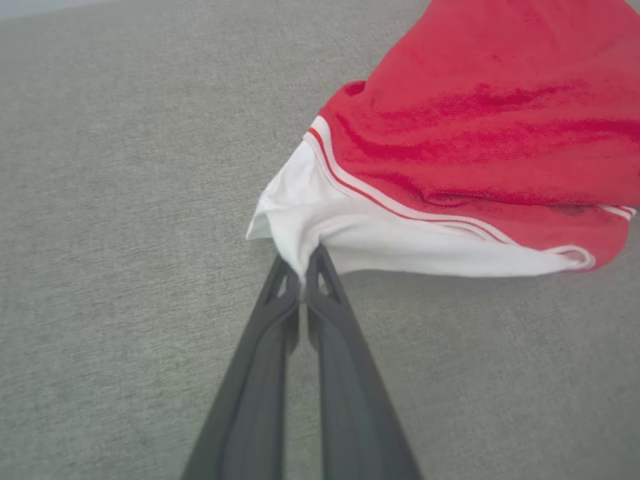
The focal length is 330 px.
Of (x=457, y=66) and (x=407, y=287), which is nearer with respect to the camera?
(x=407, y=287)

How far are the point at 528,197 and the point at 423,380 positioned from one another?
117mm

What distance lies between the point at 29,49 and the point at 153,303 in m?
0.268

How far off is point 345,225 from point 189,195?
0.100 m

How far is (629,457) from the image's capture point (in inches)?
6.33

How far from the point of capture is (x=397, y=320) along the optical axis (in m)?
0.171

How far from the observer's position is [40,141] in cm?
20.5

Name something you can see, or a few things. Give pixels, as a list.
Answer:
- pinched sleeve (327,223)

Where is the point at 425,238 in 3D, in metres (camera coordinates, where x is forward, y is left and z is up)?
(0.155, -0.050, 0.001)

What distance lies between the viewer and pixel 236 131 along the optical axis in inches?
8.34

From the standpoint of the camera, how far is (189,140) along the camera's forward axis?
0.207 m

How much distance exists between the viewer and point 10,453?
0.455 feet

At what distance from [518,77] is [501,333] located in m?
0.184

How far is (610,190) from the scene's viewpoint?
0.184m

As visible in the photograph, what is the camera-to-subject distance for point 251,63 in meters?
0.244

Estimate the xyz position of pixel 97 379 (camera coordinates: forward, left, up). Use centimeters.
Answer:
(15.1, 10.5, -6.6)

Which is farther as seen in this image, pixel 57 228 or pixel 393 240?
pixel 57 228

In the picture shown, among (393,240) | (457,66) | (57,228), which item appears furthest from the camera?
(457,66)
